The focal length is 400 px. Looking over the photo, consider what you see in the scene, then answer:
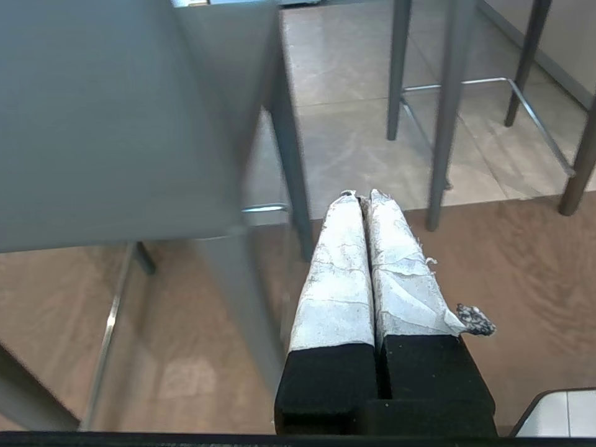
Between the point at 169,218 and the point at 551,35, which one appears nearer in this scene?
the point at 169,218

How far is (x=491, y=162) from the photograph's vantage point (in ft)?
3.816

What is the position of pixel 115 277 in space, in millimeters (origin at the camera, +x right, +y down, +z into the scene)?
(-449, 133, 1023)

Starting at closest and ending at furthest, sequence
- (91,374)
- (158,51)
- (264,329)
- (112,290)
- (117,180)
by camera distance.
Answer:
(158,51), (117,180), (264,329), (91,374), (112,290)

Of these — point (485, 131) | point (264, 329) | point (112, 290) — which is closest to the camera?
point (264, 329)

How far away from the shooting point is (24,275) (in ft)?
3.484

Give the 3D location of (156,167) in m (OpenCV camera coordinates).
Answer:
(-0.086, -0.035, 0.255)

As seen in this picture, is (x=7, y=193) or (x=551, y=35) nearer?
(x=7, y=193)

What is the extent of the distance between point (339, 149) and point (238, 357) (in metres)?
0.741

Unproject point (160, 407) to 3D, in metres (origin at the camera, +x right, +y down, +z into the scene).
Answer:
(-0.264, 0.355, 0.788)

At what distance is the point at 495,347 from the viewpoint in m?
0.774

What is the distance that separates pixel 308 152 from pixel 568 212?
0.763 meters

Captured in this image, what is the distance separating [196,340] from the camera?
0.876 metres

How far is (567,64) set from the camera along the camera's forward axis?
4.257ft

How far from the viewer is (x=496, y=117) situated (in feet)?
4.330

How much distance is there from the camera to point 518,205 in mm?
1031

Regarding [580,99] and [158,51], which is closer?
[158,51]

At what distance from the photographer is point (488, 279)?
88.6cm

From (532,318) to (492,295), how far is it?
0.091 meters

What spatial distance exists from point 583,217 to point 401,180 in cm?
47.8

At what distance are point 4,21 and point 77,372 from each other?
2.750 ft

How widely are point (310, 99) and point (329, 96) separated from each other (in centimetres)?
7.7

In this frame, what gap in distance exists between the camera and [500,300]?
0.845 meters
